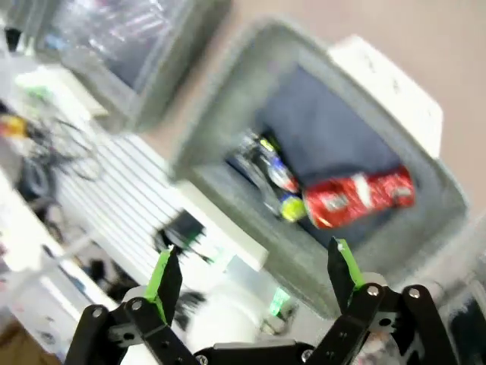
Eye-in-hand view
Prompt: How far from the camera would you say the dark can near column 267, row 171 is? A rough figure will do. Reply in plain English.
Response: The distance between the camera and the dark can near column 267, row 171 comes out to 326 millimeters.

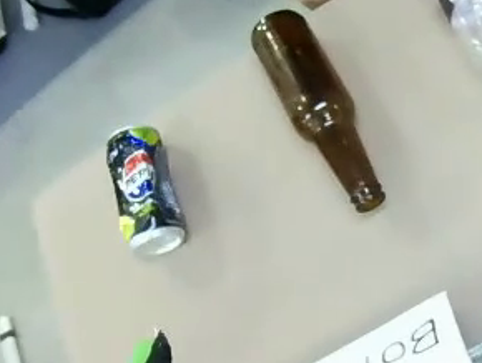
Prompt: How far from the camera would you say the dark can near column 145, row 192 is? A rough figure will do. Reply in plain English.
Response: The distance between the camera and the dark can near column 145, row 192 comes out to 521 millimeters.

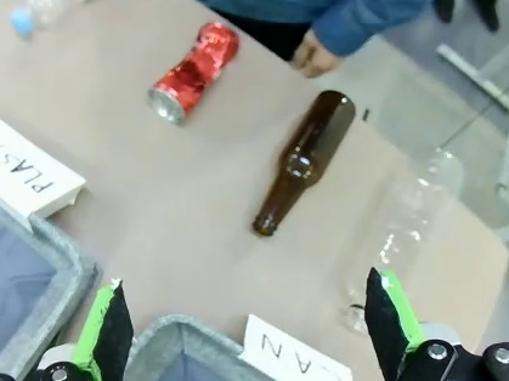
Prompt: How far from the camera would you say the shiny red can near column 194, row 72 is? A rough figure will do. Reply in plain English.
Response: The distance between the camera and the shiny red can near column 194, row 72 comes out to 484 millimeters.

